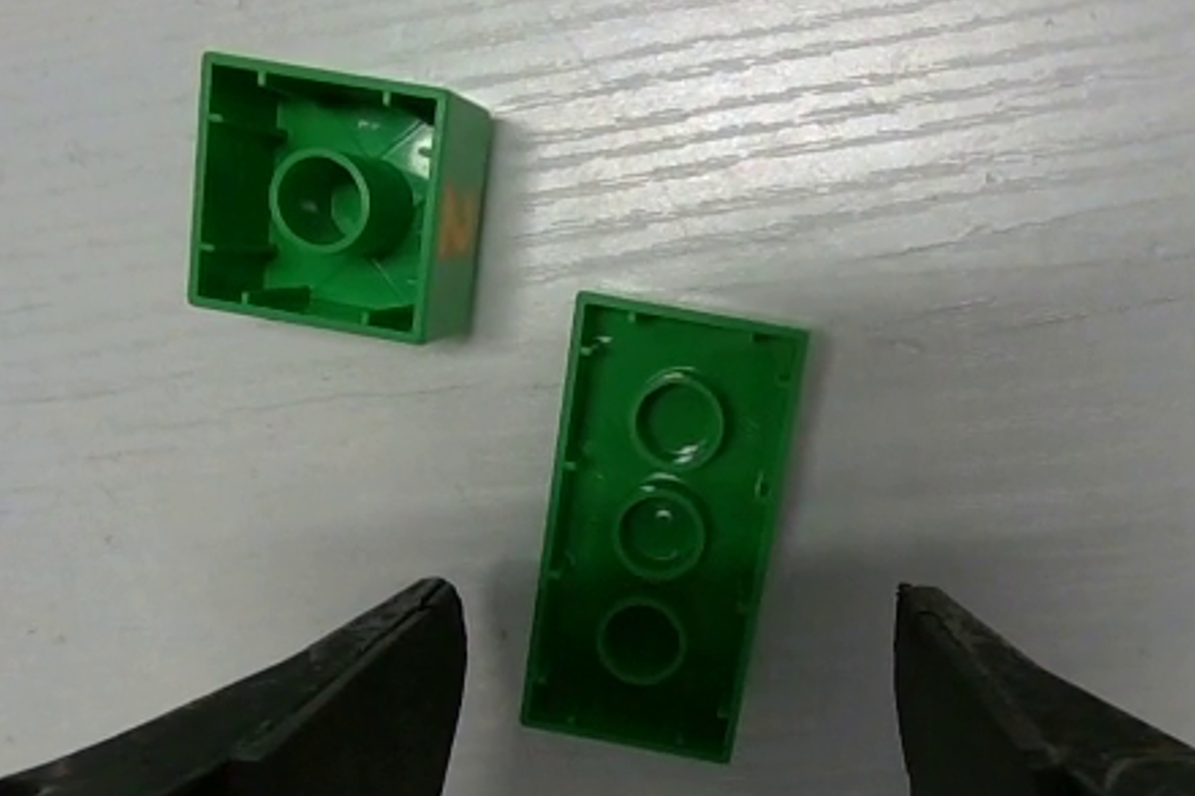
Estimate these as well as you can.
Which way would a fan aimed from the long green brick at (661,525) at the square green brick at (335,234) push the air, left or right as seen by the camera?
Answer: Left
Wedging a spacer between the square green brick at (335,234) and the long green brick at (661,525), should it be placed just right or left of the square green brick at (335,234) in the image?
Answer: Right
